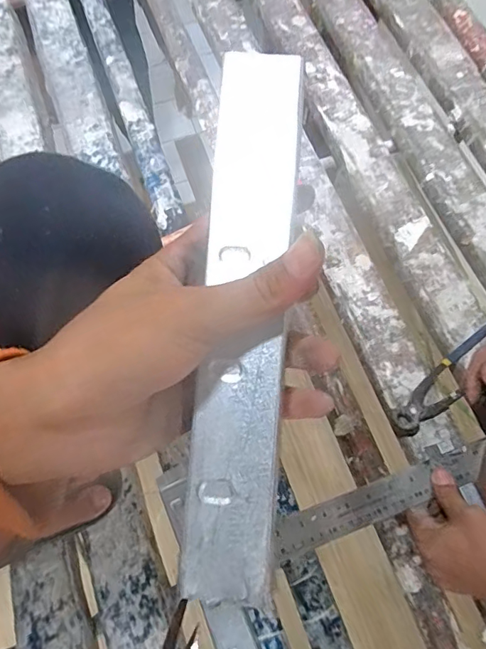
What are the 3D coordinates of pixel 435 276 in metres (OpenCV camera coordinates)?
(0.257, -0.064, 0.652)

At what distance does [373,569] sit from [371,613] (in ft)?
0.54

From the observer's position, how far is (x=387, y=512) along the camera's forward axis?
495 millimetres

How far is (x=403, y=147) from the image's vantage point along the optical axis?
2.453ft

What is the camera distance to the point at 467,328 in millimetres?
623

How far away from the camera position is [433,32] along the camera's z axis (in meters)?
0.82

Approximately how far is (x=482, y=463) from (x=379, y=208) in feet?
1.19

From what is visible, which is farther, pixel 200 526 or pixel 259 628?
pixel 259 628

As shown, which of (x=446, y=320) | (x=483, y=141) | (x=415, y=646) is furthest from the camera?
(x=415, y=646)

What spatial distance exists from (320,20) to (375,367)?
61.8 centimetres

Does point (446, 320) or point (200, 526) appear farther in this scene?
point (446, 320)

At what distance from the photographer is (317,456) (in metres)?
1.40

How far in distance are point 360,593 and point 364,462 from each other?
1.70 m

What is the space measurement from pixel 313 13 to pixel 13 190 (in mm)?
771

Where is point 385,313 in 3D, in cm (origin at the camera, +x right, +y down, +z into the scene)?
(18.3, -1.4, 63.0)

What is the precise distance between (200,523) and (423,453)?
420 mm

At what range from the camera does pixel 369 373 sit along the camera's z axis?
1.998 ft

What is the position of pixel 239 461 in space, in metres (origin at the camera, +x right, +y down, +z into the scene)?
(-0.002, 0.059, 0.211)

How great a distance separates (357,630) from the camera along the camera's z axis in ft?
6.33

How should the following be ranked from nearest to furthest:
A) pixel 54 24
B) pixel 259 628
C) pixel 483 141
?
pixel 259 628, pixel 483 141, pixel 54 24

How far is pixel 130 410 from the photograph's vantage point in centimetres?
19.2

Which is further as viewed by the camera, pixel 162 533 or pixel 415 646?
pixel 415 646

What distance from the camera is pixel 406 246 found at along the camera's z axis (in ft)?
2.18
